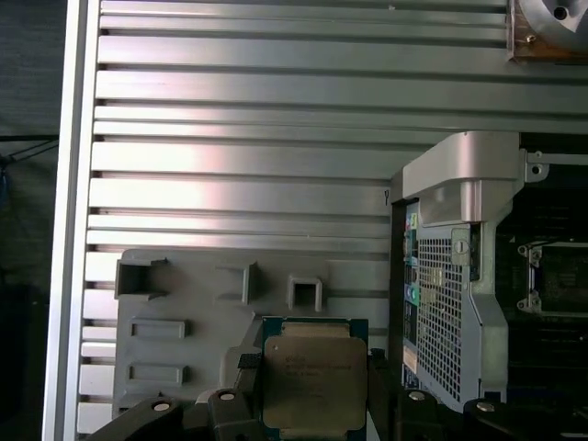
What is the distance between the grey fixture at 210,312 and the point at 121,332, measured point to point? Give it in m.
About 0.095 meters.
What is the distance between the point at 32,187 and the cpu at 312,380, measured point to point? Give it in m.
About 1.448 meters.
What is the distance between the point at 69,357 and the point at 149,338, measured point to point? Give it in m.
About 0.092 meters.
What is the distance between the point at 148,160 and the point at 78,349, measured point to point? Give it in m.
About 0.215 meters.
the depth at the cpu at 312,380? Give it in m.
About 0.149 meters.
